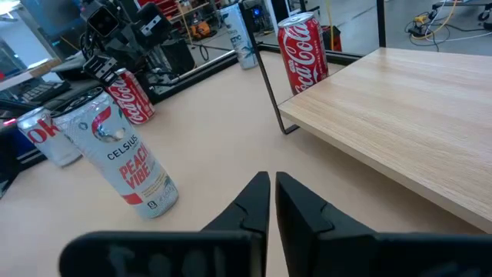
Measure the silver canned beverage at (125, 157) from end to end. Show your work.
Actual size ≈ 15.1 cm
Opposite edges: (74, 101), (170, 206)
Size in pixels = √((170 - 74)² + (206 - 101)²) = 142 px
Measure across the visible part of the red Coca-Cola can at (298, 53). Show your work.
Actual size ≈ 6.2 cm
Opposite edges: (283, 57), (323, 47)
Size in pixels = √((323 - 283)² + (57 - 47)²) = 41 px
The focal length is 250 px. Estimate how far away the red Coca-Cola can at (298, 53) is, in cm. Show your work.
Distance from the camera = focal length × actual size / size in pixels = 250 × 6.2 / 41 = 37.8 cm
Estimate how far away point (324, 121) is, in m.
0.254
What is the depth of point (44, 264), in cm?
28.3
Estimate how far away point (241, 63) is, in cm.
66.3
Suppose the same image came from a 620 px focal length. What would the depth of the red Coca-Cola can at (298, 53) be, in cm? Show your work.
Distance from the camera = focal length × actual size / size in pixels = 620 × 6.2 / 41 = 93.8 cm
